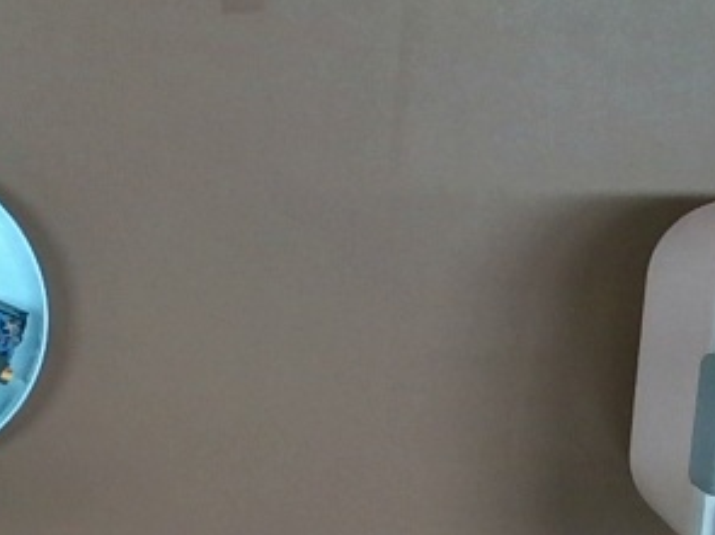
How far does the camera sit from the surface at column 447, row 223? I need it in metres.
0.57 m
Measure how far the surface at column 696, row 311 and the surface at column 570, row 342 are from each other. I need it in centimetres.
12 cm
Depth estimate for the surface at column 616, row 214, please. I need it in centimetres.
58 cm
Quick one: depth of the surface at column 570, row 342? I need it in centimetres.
59 cm
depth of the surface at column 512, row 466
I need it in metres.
0.59 m
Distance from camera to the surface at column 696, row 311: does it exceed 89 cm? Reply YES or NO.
NO
